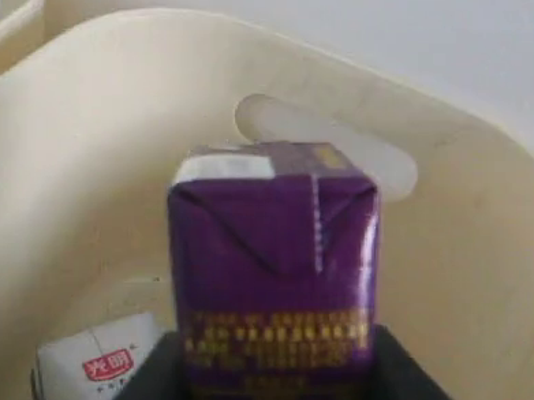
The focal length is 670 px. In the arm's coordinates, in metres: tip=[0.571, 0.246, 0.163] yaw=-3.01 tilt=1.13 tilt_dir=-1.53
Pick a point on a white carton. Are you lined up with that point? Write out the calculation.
White carton: at (92, 374)
Going straight down, the gripper lands at: (270, 376)
Offset right in the image ≈ -0.040 m
Offset up in the image ≈ 0.060 m
Image right, in the arm's axes = (cos(yaw), sin(yaw)) = (cos(-3.01), sin(-3.01)) = (-0.991, -0.131)
Image up, in the arm's axes = (-sin(yaw), cos(yaw)) = (0.131, -0.991)
Move = offset right * image right + offset up * image up = -0.040 * (-0.991, -0.131) + 0.060 * (0.131, -0.991) = (0.048, -0.054) m
Goal = tip + move = (0.571, 0.246) + (0.048, -0.054) = (0.619, 0.192) m
Distance to move = sqrt(0.048^2 + (-0.054)^2) = 0.072 m
Lined up (within 0.02 m)? 0.072 >= 0.02, so no
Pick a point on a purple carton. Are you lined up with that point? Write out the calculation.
Purple carton: at (273, 295)
Going straight down, the gripper lands at: (270, 376)
Offset right in the image ≈ -0.008 m
Offset up in the image ≈ -0.011 m, ignoring height (the point only appears above the landing spot because of the viewpoint)
Image right, in the arm's axes = (cos(yaw), sin(yaw)) = (cos(-3.01), sin(-3.01)) = (-0.991, -0.131)
Image up, in the arm's axes = (-sin(yaw), cos(yaw)) = (0.131, -0.991)
Move = offset right * image right + offset up * image up = -0.008 * (-0.991, -0.131) + (-0.011) * (0.131, -0.991) = (0.006, 0.012) m
Goal = tip + move = (0.571, 0.246) + (0.006, 0.012) = (0.577, 0.258) m
Distance to move = sqrt(0.006^2 + 0.012^2) = 0.013 m
Lined up (within 0.02 m)? 0.013 < 0.02, so yes
